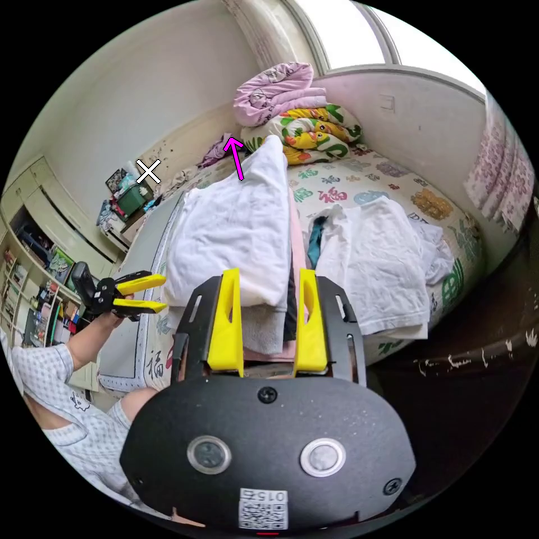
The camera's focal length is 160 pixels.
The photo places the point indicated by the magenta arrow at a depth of one hundred thirty-eight centimetres.
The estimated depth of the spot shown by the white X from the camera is one hundred fifty-one centimetres.
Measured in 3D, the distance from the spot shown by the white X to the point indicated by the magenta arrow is one hundred twenty-four centimetres.
